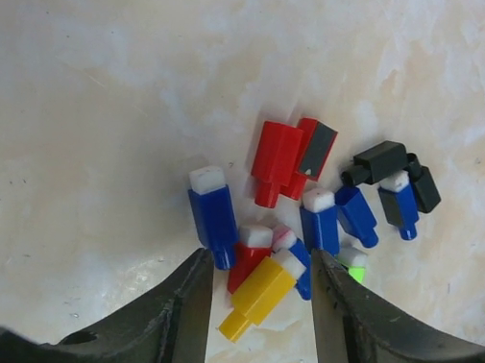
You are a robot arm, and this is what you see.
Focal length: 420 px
### What distance is the yellow cap located at 234,325 from the camera at in inches? Format: JSON
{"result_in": 6.4}

### Camera view: the yellow cap located at 234,325 left or right of the gripper? Format: JSON
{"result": "left"}

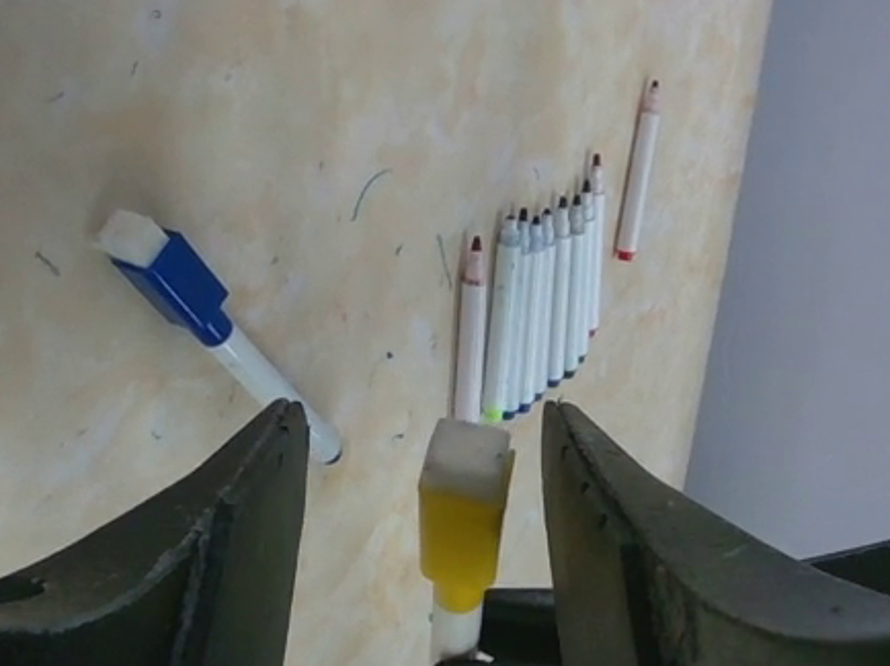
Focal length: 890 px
### What distance is the white pen barrel located at 240,355 from the camera at in inches? Format: JSON
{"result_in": 8.6}

### Camera view: the white pen barrel located at 240,355 left or right of the gripper? Format: JSON
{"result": "left"}

